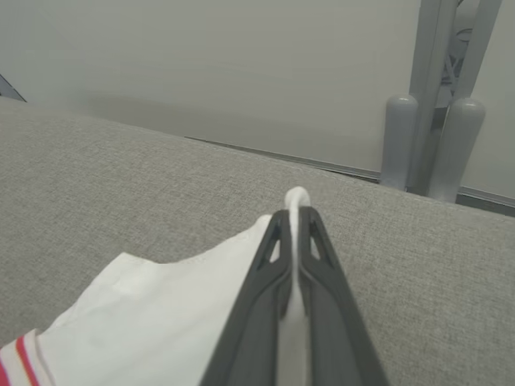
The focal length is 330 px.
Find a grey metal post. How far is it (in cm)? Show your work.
Location: (465, 117)
Endpoints: (438, 143), (470, 154)
Size in the image = √((470 - 438)² + (154 - 143)²) = 34 px
True size ≈ 4.3 cm
Depth = focal length × true size / size in the image = 330 × 4.3 / 34 = 41.7 cm
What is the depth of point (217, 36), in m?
0.449
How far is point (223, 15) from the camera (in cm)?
41.8
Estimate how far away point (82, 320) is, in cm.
14.8
